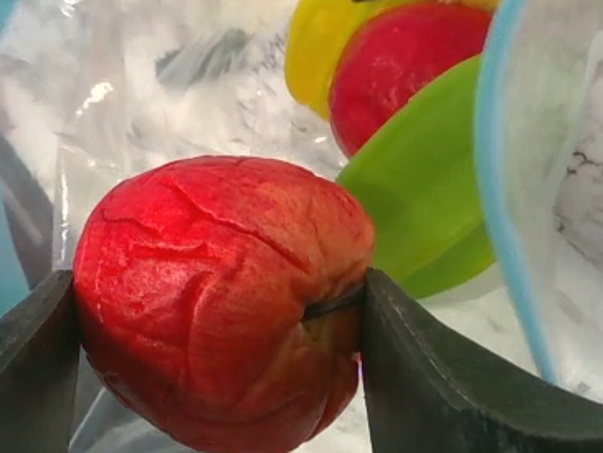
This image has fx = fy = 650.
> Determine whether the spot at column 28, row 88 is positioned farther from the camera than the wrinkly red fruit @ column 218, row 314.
yes
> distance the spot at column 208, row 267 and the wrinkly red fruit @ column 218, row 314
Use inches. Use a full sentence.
As the crow flies, the spot at column 208, row 267 to the wrinkly red fruit @ column 218, row 314 is 0.3 inches.
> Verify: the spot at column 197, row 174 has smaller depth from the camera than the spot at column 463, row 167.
yes
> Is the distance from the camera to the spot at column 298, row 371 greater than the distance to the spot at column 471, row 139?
no
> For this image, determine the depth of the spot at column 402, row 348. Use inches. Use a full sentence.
Looking through the camera, the spot at column 402, row 348 is about 4.3 inches away.
